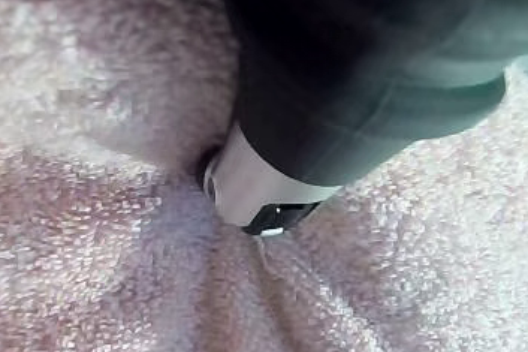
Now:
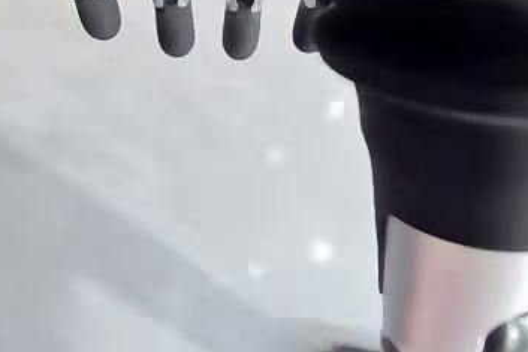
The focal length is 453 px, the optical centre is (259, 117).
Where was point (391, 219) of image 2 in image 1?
on the gripper
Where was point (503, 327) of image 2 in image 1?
on the gripper
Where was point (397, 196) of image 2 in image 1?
on the gripper
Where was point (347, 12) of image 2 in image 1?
on the gripper
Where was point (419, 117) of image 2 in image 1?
on the gripper
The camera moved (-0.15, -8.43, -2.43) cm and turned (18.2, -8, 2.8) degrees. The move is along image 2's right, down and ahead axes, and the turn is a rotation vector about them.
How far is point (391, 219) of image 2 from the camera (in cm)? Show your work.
In image 1: it moves with the camera, so can't triangulate
Depth by eye ≈ 7.4 cm
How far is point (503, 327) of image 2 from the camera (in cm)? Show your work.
In image 1: it moves with the camera, so can't triangulate
Depth by eye ≈ 7.0 cm
